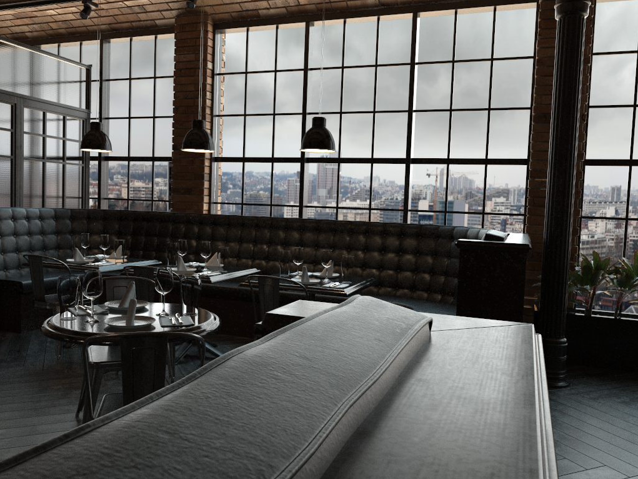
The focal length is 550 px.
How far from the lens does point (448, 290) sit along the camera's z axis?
5.09 metres

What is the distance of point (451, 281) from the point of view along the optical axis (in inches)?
200

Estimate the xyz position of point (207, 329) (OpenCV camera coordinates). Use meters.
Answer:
(-0.54, 0.43, 2.66)

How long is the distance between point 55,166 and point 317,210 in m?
3.34

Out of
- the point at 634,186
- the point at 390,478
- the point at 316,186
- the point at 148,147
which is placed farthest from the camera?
the point at 148,147

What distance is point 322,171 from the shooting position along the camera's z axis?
6397mm

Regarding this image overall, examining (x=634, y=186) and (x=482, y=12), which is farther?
(x=482, y=12)

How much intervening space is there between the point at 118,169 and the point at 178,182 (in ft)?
3.70

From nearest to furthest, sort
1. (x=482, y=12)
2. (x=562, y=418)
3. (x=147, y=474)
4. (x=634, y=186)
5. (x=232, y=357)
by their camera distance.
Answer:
1. (x=147, y=474)
2. (x=232, y=357)
3. (x=562, y=418)
4. (x=634, y=186)
5. (x=482, y=12)

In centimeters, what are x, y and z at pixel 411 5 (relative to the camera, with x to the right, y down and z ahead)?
(98, -248, 588)

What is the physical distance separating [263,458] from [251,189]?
21.2 ft

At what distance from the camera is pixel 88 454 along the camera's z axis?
316 millimetres

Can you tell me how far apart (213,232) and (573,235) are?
12.3 ft

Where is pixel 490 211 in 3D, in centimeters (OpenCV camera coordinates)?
(178, -29, 577)

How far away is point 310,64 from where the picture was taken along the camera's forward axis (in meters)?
6.38

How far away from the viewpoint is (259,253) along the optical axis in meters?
6.02

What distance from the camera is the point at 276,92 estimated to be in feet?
21.5

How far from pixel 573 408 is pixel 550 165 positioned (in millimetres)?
1834

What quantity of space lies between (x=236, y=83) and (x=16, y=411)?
4517 millimetres

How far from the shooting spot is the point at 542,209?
5400mm

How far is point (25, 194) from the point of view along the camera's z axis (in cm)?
651

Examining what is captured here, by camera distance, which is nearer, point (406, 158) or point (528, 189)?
point (528, 189)

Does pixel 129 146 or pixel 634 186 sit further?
pixel 129 146
